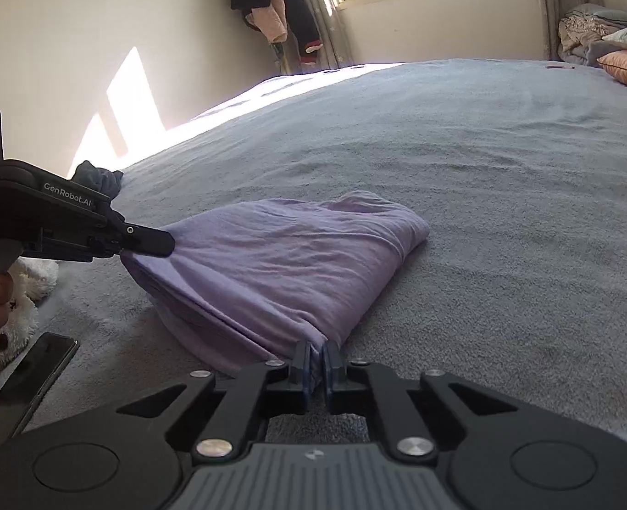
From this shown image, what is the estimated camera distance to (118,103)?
1.503 meters

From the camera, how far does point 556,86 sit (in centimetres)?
60.5

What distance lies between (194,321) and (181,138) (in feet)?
3.181

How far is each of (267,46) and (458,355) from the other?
2.809 meters

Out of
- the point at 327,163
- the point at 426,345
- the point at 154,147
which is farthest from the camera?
the point at 154,147

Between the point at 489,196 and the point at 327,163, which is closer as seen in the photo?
the point at 489,196

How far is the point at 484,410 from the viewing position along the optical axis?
6.8 centimetres

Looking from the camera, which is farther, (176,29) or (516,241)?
(176,29)

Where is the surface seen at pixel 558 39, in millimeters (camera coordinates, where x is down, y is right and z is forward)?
(-1387, 1552, 1411)

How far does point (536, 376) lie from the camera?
0.427 feet

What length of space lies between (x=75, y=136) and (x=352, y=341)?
1.796 meters

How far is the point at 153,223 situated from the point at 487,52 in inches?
93.75

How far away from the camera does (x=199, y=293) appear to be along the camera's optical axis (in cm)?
19.2

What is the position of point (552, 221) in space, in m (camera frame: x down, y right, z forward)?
(-0.029, 0.190, 0.224)

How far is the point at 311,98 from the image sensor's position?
3.116 feet

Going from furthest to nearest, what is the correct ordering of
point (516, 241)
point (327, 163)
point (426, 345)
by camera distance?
point (327, 163) → point (516, 241) → point (426, 345)

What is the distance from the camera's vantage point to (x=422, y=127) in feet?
1.524

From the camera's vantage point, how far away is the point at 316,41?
2.128 m

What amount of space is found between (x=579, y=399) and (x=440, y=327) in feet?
0.282

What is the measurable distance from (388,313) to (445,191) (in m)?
0.167

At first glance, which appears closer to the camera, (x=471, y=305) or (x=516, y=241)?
(x=471, y=305)

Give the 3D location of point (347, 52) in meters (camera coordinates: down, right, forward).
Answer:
(-1.556, 0.258, 2.281)

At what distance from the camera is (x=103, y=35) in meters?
1.295
